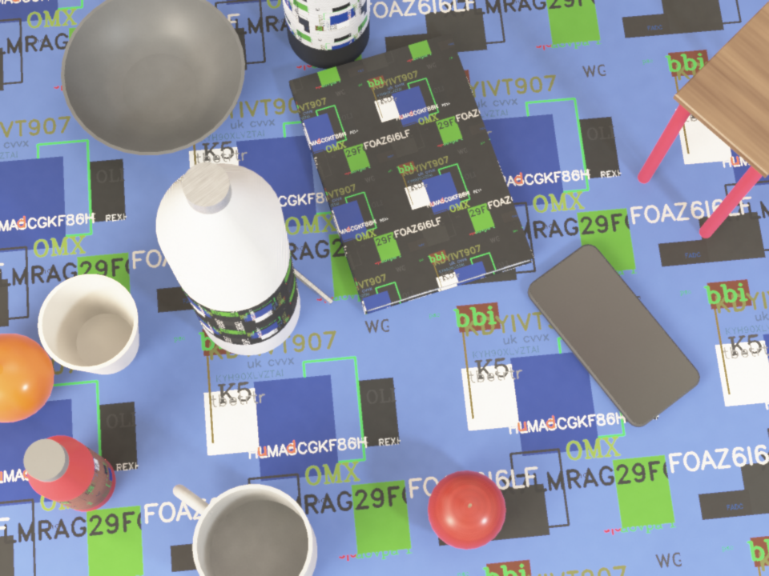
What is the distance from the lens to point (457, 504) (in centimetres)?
101.5

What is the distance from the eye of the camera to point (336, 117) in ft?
3.761

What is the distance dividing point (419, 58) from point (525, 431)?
350 mm

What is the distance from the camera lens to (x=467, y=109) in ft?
3.773

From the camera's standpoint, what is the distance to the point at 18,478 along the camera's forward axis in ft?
3.519

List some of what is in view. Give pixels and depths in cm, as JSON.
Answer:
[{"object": "book", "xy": [409, 174], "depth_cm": 113.3}, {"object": "mug", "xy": [251, 534], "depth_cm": 105.9}]

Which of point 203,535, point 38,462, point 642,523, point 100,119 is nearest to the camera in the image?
point 38,462

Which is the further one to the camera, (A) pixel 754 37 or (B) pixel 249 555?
(B) pixel 249 555

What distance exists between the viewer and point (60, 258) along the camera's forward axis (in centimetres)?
112.3

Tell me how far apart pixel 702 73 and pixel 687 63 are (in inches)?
8.67

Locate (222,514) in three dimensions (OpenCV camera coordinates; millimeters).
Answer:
(-132, 184, 1041)

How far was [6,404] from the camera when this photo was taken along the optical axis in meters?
1.031

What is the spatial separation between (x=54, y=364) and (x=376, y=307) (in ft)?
0.919

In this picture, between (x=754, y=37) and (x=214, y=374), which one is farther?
(x=214, y=374)

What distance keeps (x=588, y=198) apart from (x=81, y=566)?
1.764 feet

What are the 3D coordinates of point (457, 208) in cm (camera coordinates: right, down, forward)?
(6.4, -7.0, 112.5)

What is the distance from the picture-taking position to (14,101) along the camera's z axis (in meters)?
1.162

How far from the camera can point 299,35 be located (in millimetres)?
1127
